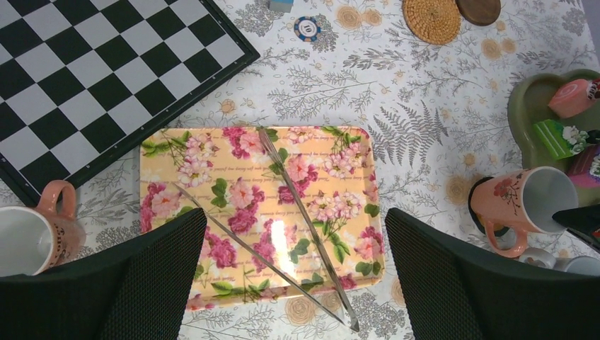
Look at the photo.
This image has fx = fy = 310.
- What left-right shift would put the TCP in line with the floral tray seen at x=211, y=159?
- Probably 11.2 cm to the left.
- What left-right shift would put the TCP in line with the dark coaster seen at x=499, y=233?
- Probably 30.4 cm to the right.
- How far must the end effector move forward until its tips are level with the floral tray seen at x=211, y=159?
- Around 17.8 cm to go.
- How deep is the dark coaster seen at x=499, y=233 relative to the fingertips, in the gripper's pointing direction?
- 14.5 cm or so.
